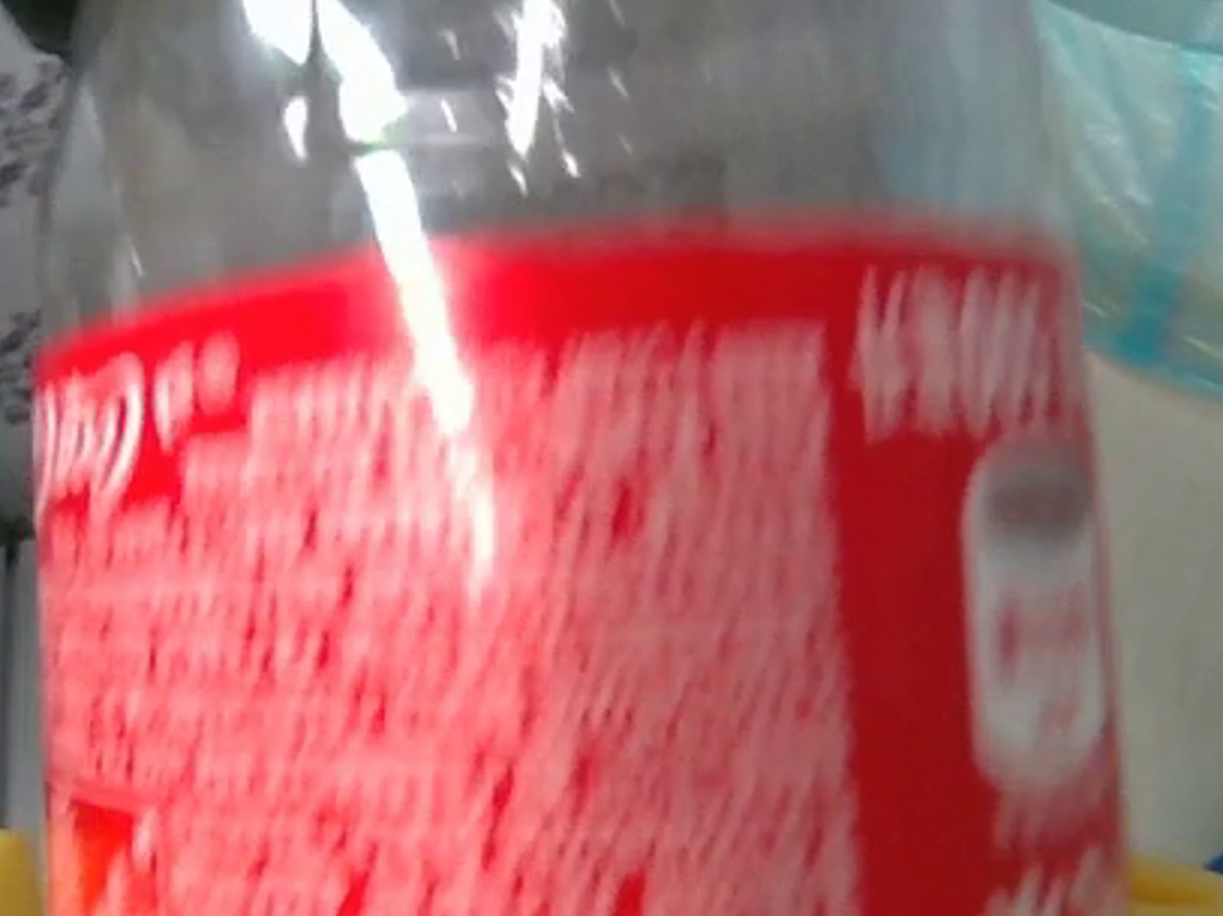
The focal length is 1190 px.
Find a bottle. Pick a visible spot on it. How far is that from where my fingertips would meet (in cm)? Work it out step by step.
Where the fingertips would meet: pixel (513, 891), depth: about 9.3 cm
Bottle: pixel (581, 671), depth: about 4.9 cm
Forward = object depth - fingertip depth = 4.9 - 9.3 = -4.4 cm
Right of the fingertips: about 0.3 cm
Down from the fingertips: about -2.6 cm
Distance = sqrt(forward^2 + right^2 + down^2) = sqrt((-4.4)^2 + 0.3^2 + (-2.6)^2) = 5.1 cm
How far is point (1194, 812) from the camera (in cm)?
40.7
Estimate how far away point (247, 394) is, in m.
0.054
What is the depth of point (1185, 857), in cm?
42.2
